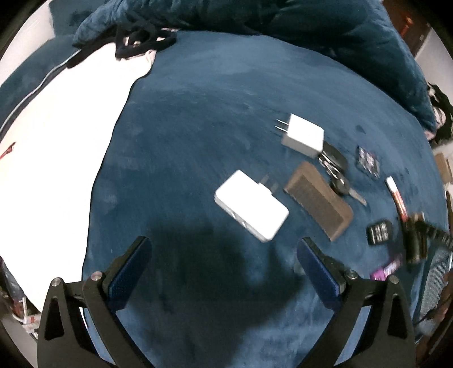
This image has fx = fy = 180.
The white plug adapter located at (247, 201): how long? 6.8 centimetres
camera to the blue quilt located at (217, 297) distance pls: 13.6 centimetres
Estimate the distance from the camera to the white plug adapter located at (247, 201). 16.1 centimetres
